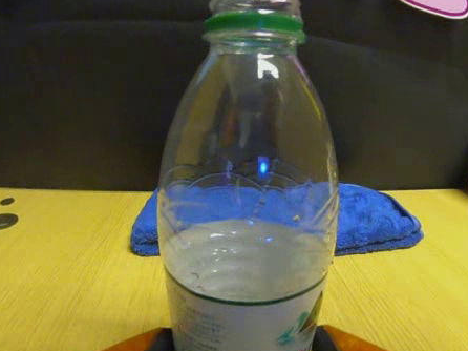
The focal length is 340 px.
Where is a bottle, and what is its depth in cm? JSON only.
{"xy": [247, 192], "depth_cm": 8.9}
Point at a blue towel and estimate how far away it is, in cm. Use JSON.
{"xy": [377, 227], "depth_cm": 35.0}
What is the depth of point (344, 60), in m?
0.396
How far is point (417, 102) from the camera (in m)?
0.445
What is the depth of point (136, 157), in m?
0.434
